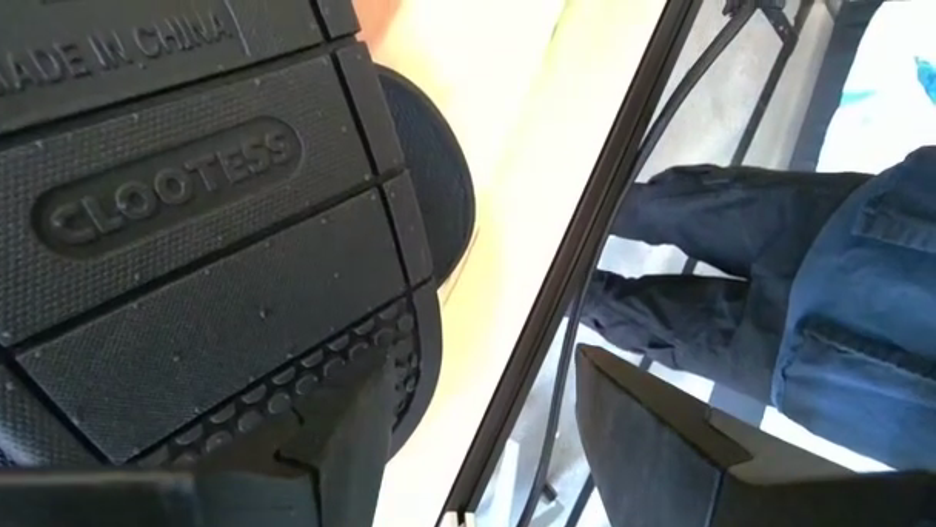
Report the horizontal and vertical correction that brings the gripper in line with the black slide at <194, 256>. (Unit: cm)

Needs 5.7 centimeters left and 2.8 centimeters up to point at the black slide at <194, 256>.

